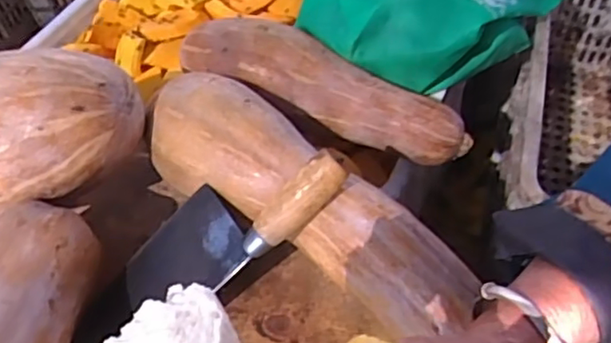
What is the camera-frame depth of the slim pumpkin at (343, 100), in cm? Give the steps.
Edge pixels: (194, 28), (469, 148)
True size across the line of sight ≈ 30.2 cm
Apparent size = sqrt((469 - 194)^2 + (148 - 28)^2) = 300 px
Focal length ≈ 620 px
Depth = focal length * true size / apparent size = 620 * 30.2 / 300 = 62.4 cm
